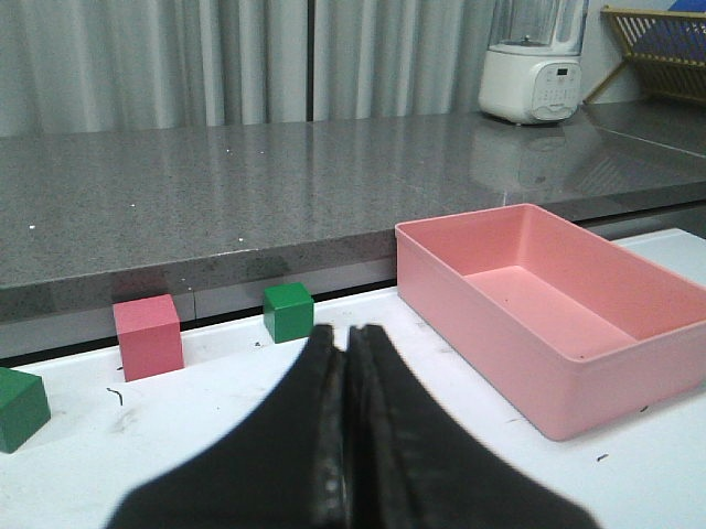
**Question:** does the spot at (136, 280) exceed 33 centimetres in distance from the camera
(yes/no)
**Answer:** Yes

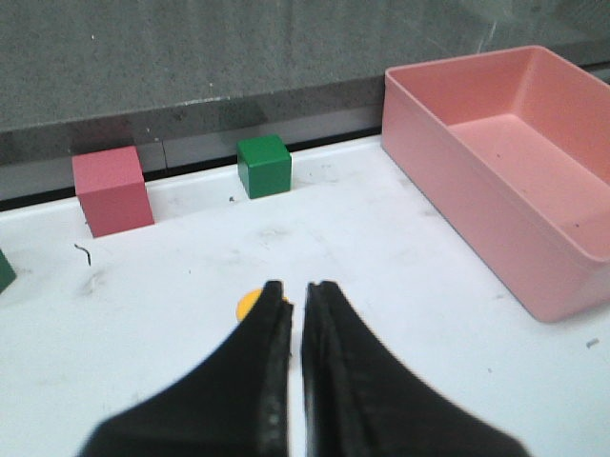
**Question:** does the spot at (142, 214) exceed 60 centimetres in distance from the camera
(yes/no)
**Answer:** No

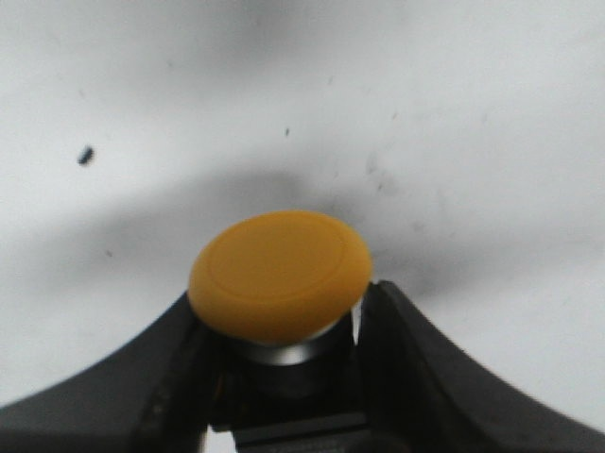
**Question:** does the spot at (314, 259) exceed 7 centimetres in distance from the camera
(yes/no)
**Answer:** Yes

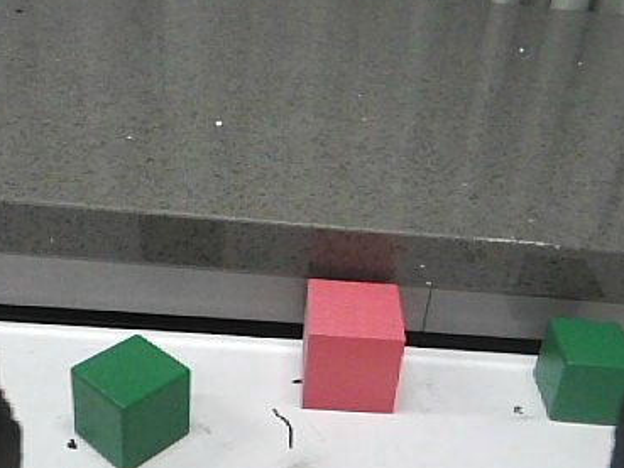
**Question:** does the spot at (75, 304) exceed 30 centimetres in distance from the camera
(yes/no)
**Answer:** Yes

